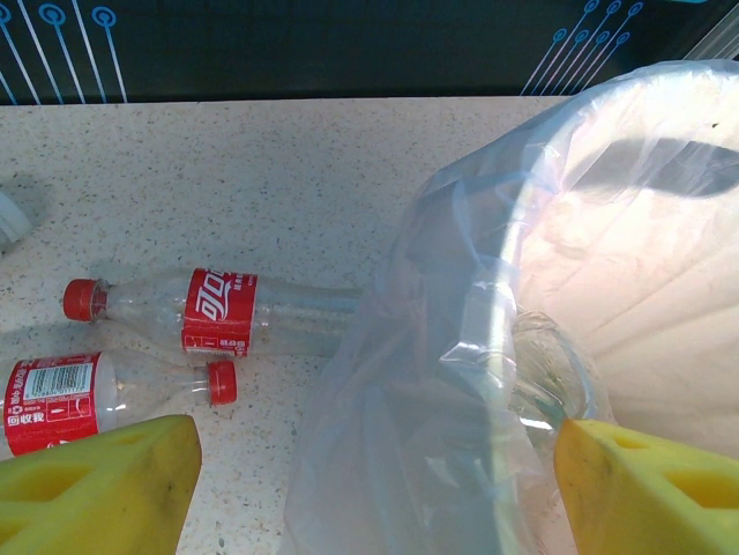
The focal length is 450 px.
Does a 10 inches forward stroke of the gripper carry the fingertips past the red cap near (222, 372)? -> yep
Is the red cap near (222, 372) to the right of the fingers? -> nope
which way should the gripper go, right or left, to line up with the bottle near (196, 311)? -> left
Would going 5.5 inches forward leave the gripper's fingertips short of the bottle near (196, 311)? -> yep
